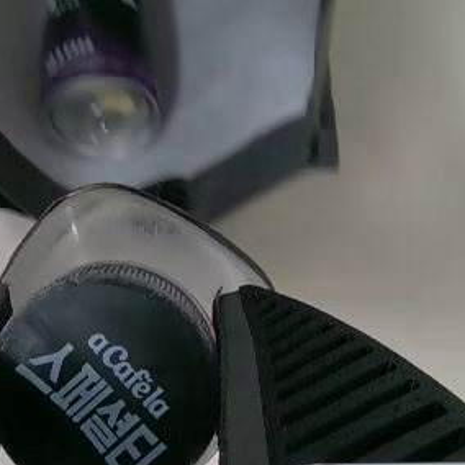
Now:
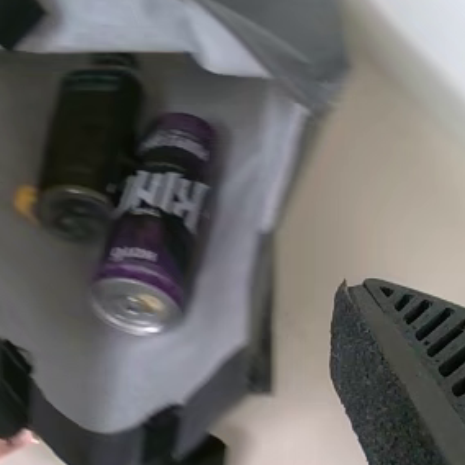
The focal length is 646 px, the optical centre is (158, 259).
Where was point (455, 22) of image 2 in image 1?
out of view
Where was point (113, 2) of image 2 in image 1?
out of view
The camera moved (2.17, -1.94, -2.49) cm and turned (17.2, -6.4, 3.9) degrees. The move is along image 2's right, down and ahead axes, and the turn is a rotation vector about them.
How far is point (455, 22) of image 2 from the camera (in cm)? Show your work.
Match in image 1: out of view, so can't triangulate
Depth by eye ≈ 44.4 cm
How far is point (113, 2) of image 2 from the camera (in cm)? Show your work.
Match in image 1: out of view, so can't triangulate
Depth by eye ≈ 24.7 cm
